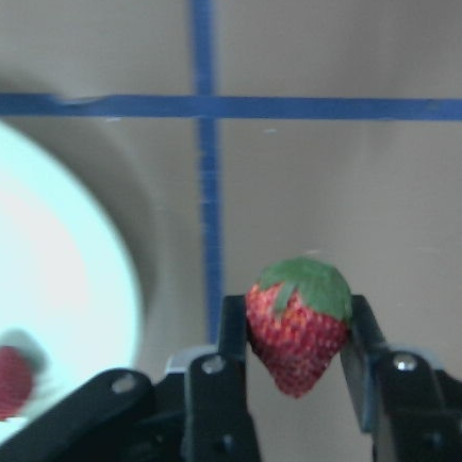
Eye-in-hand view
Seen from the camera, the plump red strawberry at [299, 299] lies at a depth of 0.134 m.
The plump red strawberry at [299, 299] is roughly 0.030 m across.
